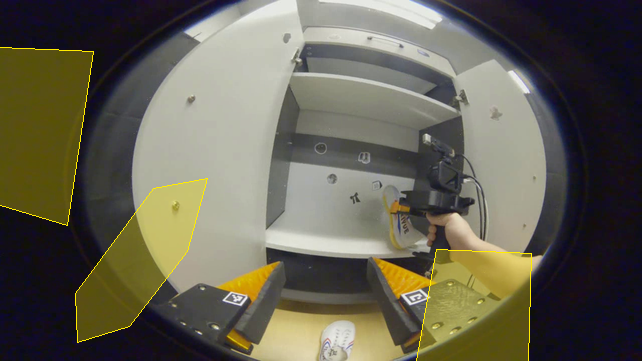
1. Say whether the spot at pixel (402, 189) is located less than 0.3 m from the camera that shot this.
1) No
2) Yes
1) No
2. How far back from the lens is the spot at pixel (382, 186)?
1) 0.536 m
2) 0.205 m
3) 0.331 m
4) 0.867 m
1) 0.536 m
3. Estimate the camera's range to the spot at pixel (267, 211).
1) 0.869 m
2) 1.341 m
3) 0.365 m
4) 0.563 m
3) 0.365 m
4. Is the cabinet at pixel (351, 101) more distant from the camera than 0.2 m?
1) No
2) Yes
2) Yes
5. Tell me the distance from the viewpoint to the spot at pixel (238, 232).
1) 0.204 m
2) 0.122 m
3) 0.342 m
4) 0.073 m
1) 0.204 m
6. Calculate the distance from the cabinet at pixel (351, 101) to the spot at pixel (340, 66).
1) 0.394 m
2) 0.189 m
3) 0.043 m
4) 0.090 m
2) 0.189 m
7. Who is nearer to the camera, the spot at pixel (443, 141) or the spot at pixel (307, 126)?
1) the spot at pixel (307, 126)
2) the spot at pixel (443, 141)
2) the spot at pixel (443, 141)
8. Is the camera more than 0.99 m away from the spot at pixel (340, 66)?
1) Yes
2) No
2) No
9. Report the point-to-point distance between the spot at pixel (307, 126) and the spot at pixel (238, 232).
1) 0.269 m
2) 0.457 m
2) 0.457 m
